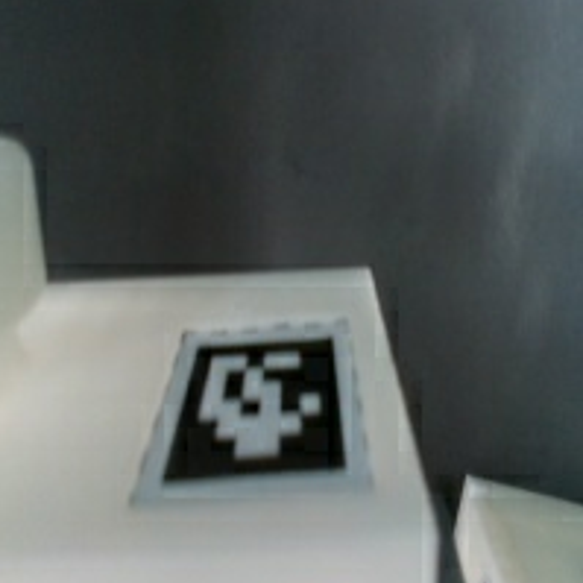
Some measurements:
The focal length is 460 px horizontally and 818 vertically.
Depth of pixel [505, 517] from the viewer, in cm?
16.4 cm
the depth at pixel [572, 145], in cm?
14.2 cm
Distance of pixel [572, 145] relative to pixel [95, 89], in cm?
14.2 cm
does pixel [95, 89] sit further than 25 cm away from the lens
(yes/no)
no
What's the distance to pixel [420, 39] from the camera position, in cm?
13.2 cm
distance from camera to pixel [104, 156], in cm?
13.4 cm
